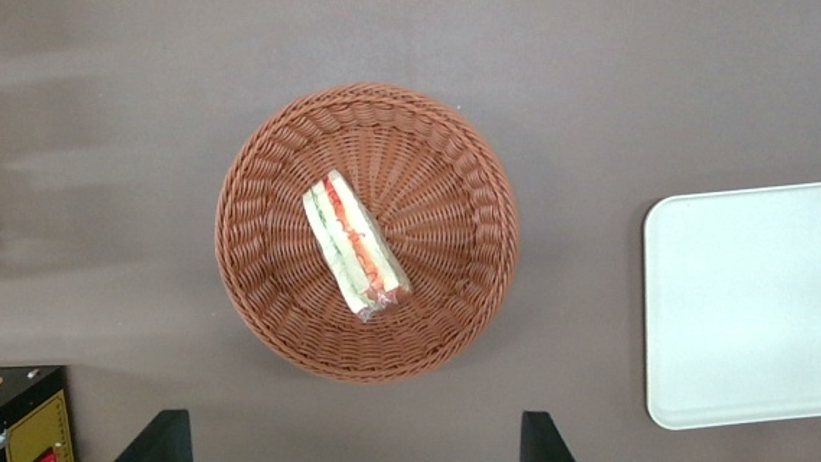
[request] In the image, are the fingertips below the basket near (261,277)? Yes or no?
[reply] Yes.
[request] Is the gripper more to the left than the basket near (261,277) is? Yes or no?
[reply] No.
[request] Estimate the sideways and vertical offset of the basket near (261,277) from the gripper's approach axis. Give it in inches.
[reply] 5.1 left, then 2.2 down
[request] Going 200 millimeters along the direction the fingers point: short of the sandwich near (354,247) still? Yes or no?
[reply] Yes.
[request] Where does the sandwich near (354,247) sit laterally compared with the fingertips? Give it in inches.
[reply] 1.1 left
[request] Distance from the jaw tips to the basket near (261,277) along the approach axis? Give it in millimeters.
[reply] 412
